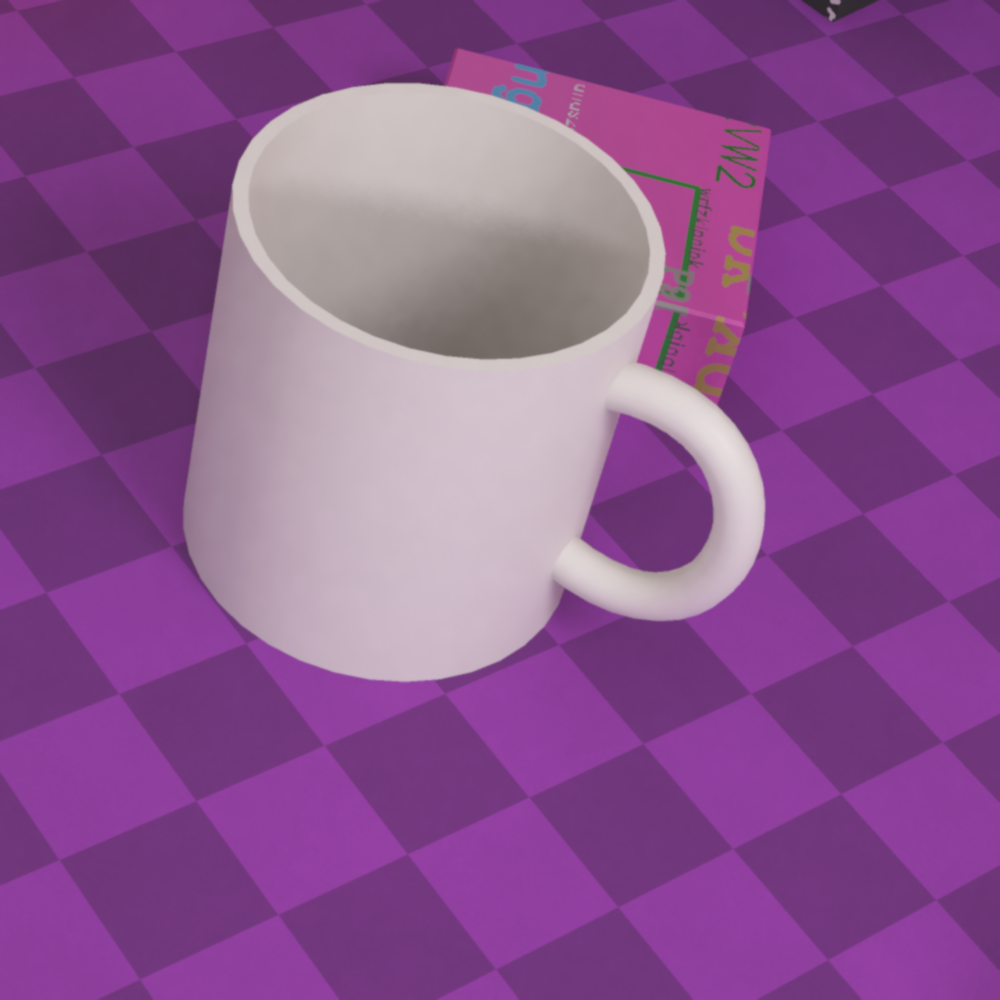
The mug at (421,455) has a depth from the camera of 46.9 cm.
The spot at (439,512) lies at roughly 48.0 cm from the camera.
The spot at (842,947) is at a depth of 49.0 cm.
Straight-line distance, the spot at (553,463) to the mug at (421,455): 2.8 cm.
In camera coordinates, the spot at (139,187) has a depth of 60.7 cm.
